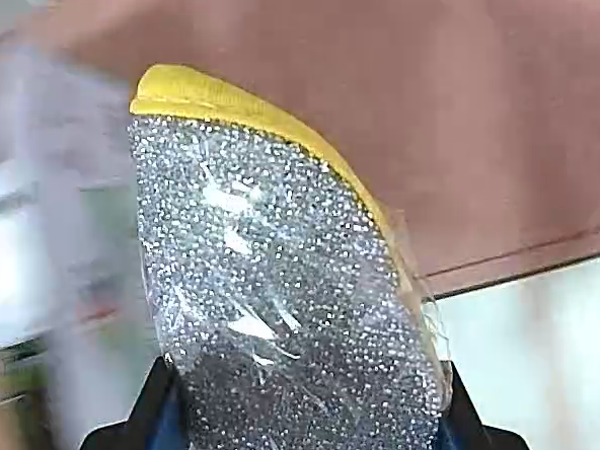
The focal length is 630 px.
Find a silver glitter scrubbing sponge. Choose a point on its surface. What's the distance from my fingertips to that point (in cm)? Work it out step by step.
Where the fingertips would meet: at (306, 386), depth ≈ 12.9 cm
Silver glitter scrubbing sponge: at (298, 338), depth ≈ 10.2 cm
Ahead = object depth − fingertip depth = 10.2 − 12.9 = -2.7 cm
Right of the fingertips ≈ -0.2 cm
Down from the fingertips ≈ -1.6 cm
Total distance = √(ahead² + right² + down²) = √((-2.7)² + (-0.2)² + (-1.6)²) = 3.1 cm
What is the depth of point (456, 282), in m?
0.260
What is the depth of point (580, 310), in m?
0.239
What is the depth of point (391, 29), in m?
0.278
